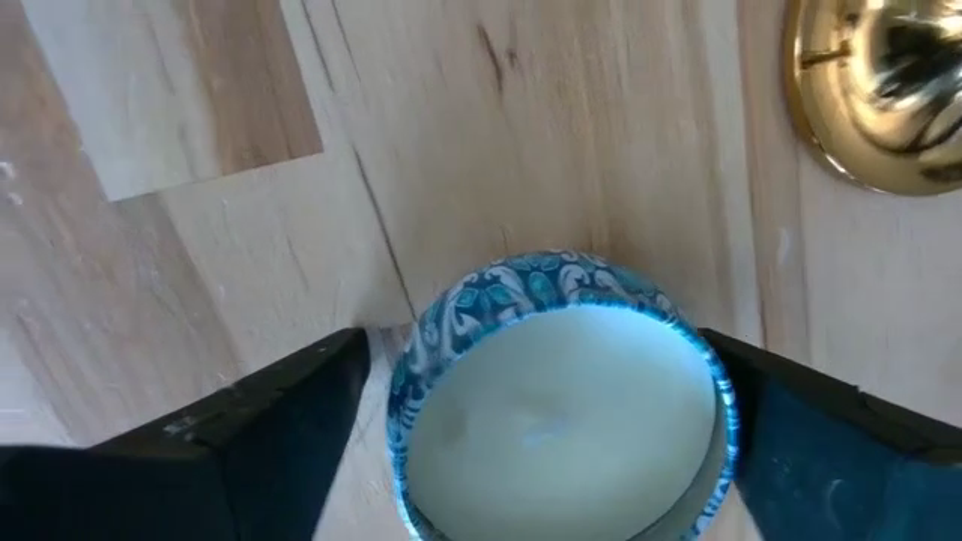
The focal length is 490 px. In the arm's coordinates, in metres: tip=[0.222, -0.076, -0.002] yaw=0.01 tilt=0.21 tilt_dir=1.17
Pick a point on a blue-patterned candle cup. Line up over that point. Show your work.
Blue-patterned candle cup: pixel (559, 404)
Spot straight below the gripper: (529, 360)
Offset right in the image ≈ 0.002 m
Offset up in the image ≈ 0.000 m
Image right, in the arm's axes = (cos(yaw), sin(yaw)) = (cos(0.01), sin(0.01)) = (1.000, 0.010)
Image up, in the arm's axes = (-sin(yaw), cos(yaw)) = (-0.010, 1.000)
Move = offset right × image right + offset up × image up = 0.002 × (1.000, 0.010) + 0.000 × (-0.010, 1.000) = (0.002, 0.000) m
Goal = tip + move = (0.222, -0.076) + (0.002, 0.000) = (0.224, -0.076) m
Distance to move = √(0.002² + 0.000²) = 0.002 m
Lined up to begin with (within 0.02 m)? 0.002 < 0.02, so yes
